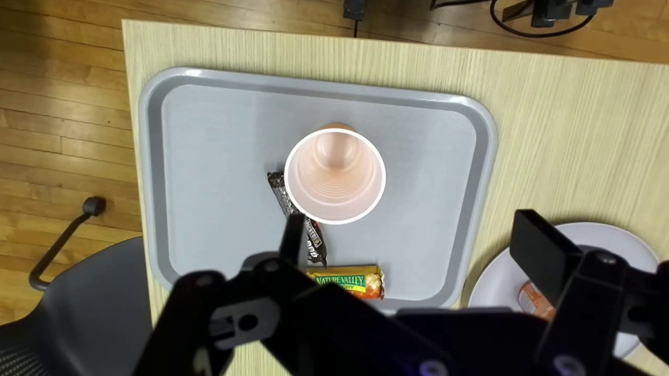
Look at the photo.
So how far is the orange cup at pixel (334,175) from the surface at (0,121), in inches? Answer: Somewhere around 50.9 inches.
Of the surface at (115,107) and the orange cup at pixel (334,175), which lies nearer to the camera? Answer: The closer one is the orange cup at pixel (334,175).
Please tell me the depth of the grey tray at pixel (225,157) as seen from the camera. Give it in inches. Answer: Maybe 18.4 inches.
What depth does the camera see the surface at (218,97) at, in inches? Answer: Roughly 17.4 inches from the viewpoint.
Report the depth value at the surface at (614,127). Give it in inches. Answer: That's 17.9 inches.
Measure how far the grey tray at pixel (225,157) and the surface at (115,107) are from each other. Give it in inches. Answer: My estimate is 36.2 inches.
